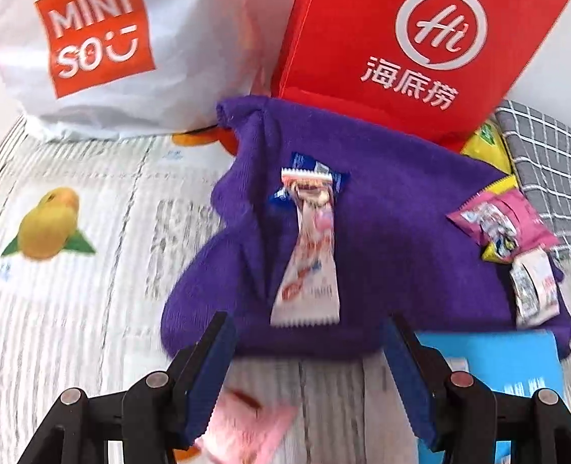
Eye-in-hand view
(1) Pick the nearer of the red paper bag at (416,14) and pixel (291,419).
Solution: Pixel (291,419).
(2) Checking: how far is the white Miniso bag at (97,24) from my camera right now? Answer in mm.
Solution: 148 mm.
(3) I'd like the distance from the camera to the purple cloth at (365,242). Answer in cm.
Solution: 23.9 cm.
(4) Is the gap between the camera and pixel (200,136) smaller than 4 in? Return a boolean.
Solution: False
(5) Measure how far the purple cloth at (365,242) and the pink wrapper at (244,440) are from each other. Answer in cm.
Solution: 16.8 cm.
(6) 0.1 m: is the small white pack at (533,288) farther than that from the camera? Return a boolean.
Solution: True
